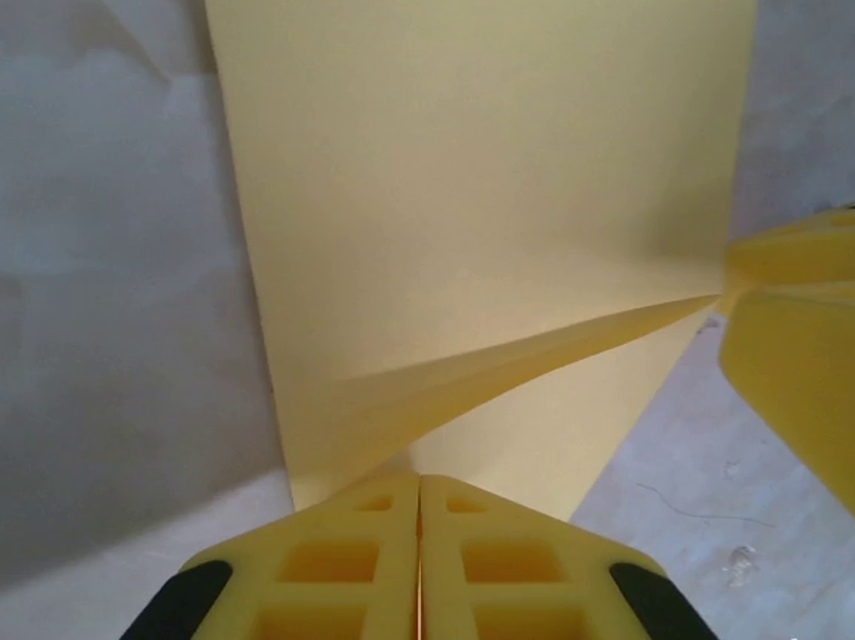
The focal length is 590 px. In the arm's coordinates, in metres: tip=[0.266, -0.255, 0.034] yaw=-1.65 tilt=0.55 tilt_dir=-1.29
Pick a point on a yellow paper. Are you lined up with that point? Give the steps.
Yellow paper: pixel (483, 120)
Where the gripper would land: (368, 445)
Gap right in the picture ≈ 0.023 m
Gap up in the picture ≈ 0.059 m
Picture right, in the arm's axes = (cos(yaw), sin(yaw)) = (cos(-1.65), sin(-1.65)) = (-0.079, -0.997)
Picture up, in the arm's axes = (-sin(yaw), cos(yaw)) = (0.997, -0.079)
Move = gap right · picture right + gap up · picture up = 0.023 · (-0.079, -0.997) + 0.059 · (0.997, -0.079) = (0.057, -0.028) m
Target = tip + move = (0.266, -0.255) + (0.057, -0.028) = (0.323, -0.283) m
Distance to move = √(0.057² + (-0.028)²) = 0.064 m
Lined up (within 0.02 m)? 0.064 ≥ 0.02, so no
